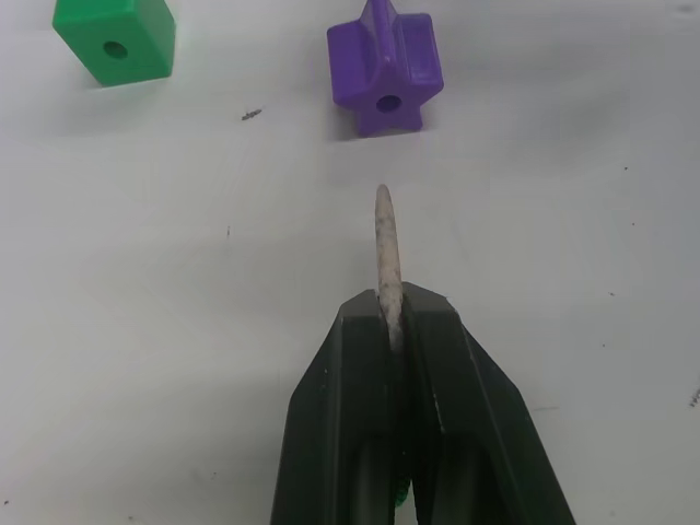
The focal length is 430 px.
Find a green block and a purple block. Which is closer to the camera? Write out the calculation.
Green block: pixel (123, 38), depth ≈ 14.6 cm
Purple block: pixel (385, 60), depth ≈ 11.5 cm
Depths: 11.5 < 14.6
Closer: purple block
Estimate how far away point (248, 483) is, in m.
0.105
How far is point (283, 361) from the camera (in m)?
0.115
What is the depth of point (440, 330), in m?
0.074
